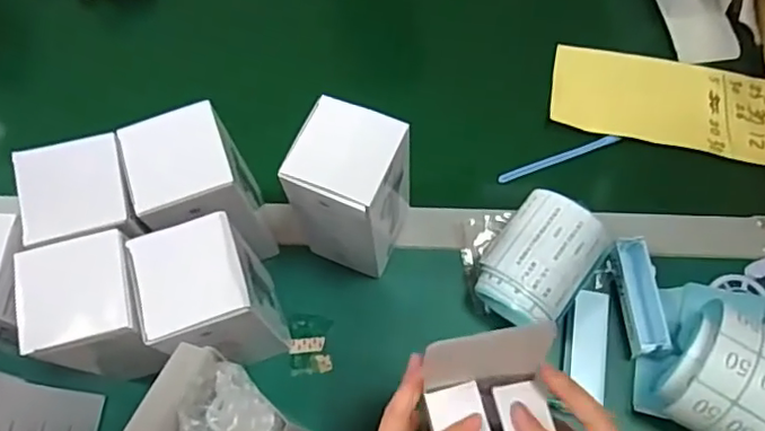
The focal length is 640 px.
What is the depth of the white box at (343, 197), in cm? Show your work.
Opposite edges: (376, 112), (317, 254)
Real size ~ 12.6 cm
Apparent size = sqrt((376 - 317)**2 + (254 - 112)**2) = 154 px
Depth = focal length * real size / apparent size = 640 * 12.6 / 154 = 52.4 cm
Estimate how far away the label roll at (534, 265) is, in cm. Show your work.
Opposite edges: (577, 203), (501, 316)
Real size ~ 11.6 cm
Apparent size = sqrt((577 - 501)**2 + (316 - 203)**2) = 136 px
Depth = focal length * real size / apparent size = 640 * 11.6 / 136 = 54.6 cm
